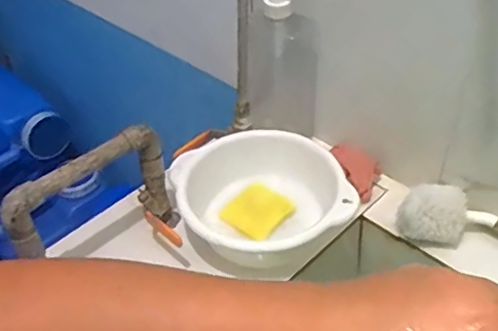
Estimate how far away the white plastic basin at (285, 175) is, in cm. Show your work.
Edge pixels: (175, 199), (360, 200)
True size: about 23.6 cm
Apparent size = sqrt((360 - 175)^2 + (200 - 199)^2) = 185 px
Focal length: about 580 px
Depth = focal length * true size / apparent size = 580 * 23.6 / 185 = 74.0 cm
